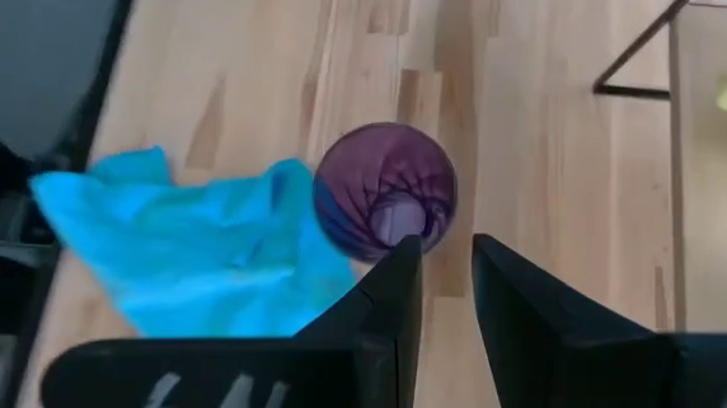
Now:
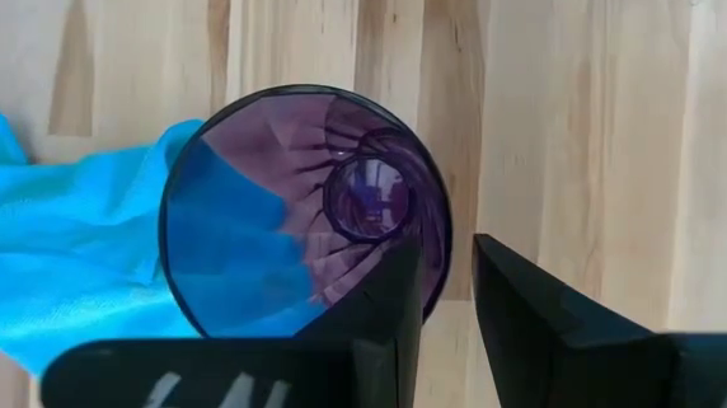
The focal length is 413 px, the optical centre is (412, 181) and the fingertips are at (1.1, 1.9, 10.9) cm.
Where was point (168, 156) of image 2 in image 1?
[273, 181]
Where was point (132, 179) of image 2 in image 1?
[243, 196]
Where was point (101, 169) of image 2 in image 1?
[221, 189]
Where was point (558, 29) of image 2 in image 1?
[525, 117]
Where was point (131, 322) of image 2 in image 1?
[223, 296]
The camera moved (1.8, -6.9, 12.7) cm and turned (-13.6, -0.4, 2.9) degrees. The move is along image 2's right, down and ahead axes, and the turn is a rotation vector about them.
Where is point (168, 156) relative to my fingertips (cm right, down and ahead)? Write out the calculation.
Same point in image 1: (273, 181)
Lens distortion: small
Without the rotation = (273, 181) rotated by (13.6, 0.4, -2.9) degrees = (270, 89)
Shift in x = 270 - 168 = 102 px
Pixels from centre = 270 - 412 = -142 px
Depth = (focal length × move right - pixels from centre × move ahead) / shift = (413 × 1.8 - (-142) × 12.7) / 102 = (743.4 - (-1803.4)) / 102 = 2546.8 / 102 = 25.0 cm
Right of the camera ≈ -15.0 cm
Down from the camera ≈ -1.5 cm
Offset = (right, down, depth) - fingertips = (-15.0, -1.5, 25.0) - (1.1, 1.9, 10.9) = (-16.1, -3.4, 14.1) cm
Between the fingers? no
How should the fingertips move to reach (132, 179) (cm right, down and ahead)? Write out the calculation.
Same point in image 1: (243, 196)
Lens distortion: small
Without the rotation = (243, 196) rotated by (13.6, 0.4, -2.9) degrees = (242, 106)
Shift in x = 242 - 132 = 110 px
Pixels from centre = 242 - 412 = -170 px
Depth = (focal length × move right - pixels from centre × move ahead) / shift = (413 × 1.8 - (-170) × 12.7) / 110 = (743.4 - (-2159)) / 110 = 2902.4 / 110 = 26.4 cm
Right of the camera ≈ -18.1 cm
Down from the camera ≈ -0.1 cm
Offset = (right, down, depth) - fingertips = (-18.1, -0.1, 26.4) - (1.1, 1.9, 10.9) = (-19.2, -2.0, 15.5) cm
Between the fingers? no
